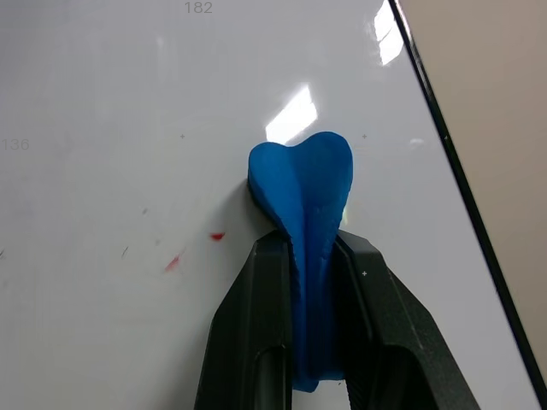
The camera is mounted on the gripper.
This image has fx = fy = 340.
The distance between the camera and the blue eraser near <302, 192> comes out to 9.9 centimetres.
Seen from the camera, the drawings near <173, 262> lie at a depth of 9.8 centimetres.
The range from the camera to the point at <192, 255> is 10.0 centimetres.
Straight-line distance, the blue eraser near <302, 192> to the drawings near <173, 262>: 4.3 centimetres.
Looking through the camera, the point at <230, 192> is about 10.8 centimetres away.
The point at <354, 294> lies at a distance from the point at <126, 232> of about 6.6 centimetres.
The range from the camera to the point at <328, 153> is 10.2 centimetres.
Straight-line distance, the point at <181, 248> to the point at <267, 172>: 3.4 centimetres.
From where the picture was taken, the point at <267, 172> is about 10.1 centimetres away.
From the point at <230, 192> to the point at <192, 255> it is 2.3 centimetres.
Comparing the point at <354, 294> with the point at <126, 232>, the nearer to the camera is the point at <354, 294>.
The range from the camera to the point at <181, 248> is 9.9 centimetres.
